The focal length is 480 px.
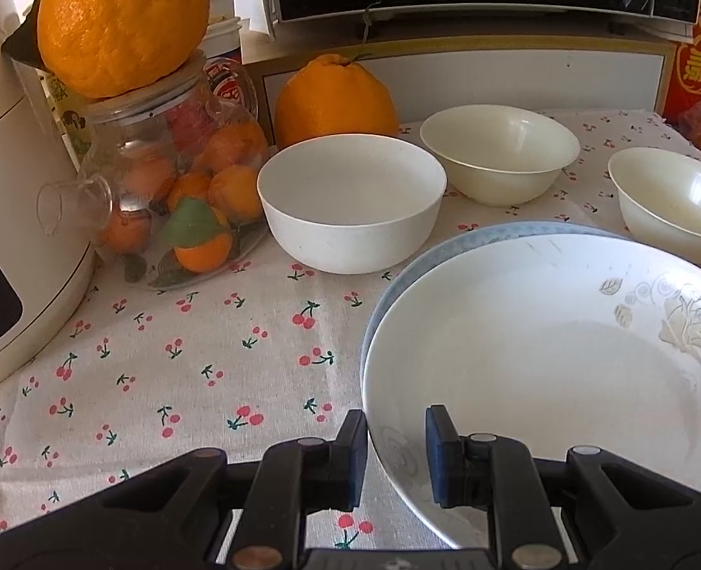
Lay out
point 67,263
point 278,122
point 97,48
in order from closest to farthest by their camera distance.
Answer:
point 97,48, point 67,263, point 278,122

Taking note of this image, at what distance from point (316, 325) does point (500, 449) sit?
6.47 inches

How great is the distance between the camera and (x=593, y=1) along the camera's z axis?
0.35 m

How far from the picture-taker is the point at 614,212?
1.002 ft

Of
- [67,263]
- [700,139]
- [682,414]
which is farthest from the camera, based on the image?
[700,139]

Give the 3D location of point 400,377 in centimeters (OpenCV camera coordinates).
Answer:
(1.8, 3.4, 17.0)

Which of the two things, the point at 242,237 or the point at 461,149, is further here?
the point at 461,149

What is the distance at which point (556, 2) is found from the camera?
35.0cm

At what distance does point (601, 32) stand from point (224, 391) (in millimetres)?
525

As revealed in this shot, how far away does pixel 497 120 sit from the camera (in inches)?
13.76

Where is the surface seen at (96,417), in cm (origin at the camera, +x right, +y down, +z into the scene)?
(-13.8, 6.8, 22.2)

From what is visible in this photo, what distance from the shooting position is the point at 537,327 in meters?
0.20

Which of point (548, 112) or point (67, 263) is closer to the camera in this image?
point (67, 263)

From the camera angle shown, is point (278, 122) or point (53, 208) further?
point (278, 122)

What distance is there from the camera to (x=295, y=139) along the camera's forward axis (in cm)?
33.2

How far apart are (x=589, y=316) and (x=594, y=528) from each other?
150 mm

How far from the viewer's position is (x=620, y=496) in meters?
0.07

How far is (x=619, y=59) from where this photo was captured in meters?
0.43

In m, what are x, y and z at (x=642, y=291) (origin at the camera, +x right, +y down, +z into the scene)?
(0.132, 0.002, 0.187)

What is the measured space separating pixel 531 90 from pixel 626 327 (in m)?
0.35

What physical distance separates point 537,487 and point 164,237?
25.3 centimetres

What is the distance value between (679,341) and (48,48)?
0.33 metres

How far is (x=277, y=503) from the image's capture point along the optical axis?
0.07 m
